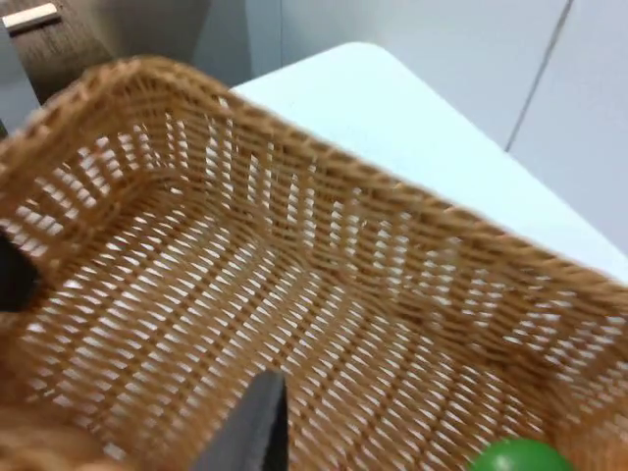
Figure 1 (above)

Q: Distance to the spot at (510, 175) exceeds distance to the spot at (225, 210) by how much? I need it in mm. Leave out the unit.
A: 99
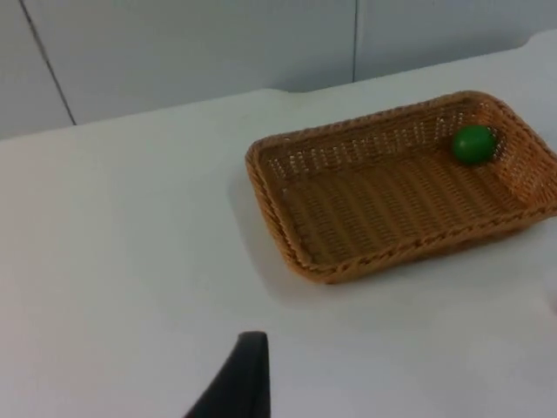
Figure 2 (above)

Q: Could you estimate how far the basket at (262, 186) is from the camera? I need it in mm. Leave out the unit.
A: 546
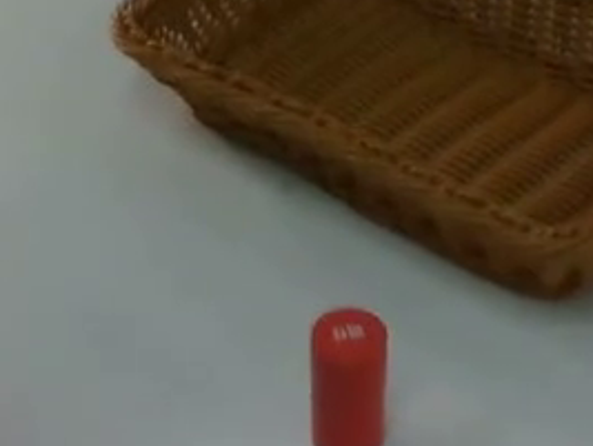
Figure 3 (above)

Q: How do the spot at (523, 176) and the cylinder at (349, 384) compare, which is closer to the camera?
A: cylinder at (349, 384)
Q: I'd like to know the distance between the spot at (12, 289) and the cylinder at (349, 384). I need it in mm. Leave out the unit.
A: 191
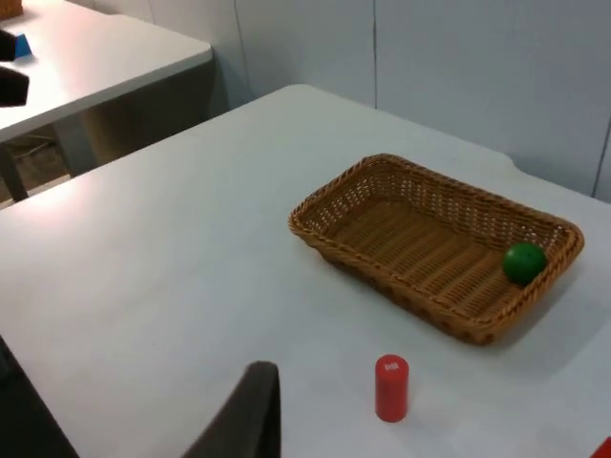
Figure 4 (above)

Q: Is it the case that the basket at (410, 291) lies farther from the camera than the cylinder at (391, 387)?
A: yep
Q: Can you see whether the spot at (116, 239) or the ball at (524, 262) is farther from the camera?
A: spot at (116, 239)
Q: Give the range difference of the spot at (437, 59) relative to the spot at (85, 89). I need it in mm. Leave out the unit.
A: -334
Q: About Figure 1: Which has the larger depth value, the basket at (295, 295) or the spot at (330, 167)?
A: basket at (295, 295)
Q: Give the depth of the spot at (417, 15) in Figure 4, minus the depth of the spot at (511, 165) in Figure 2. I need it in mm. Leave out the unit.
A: 308
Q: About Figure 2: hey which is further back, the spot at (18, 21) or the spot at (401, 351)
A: spot at (18, 21)
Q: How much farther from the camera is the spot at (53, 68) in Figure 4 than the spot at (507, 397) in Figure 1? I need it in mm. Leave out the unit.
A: 972
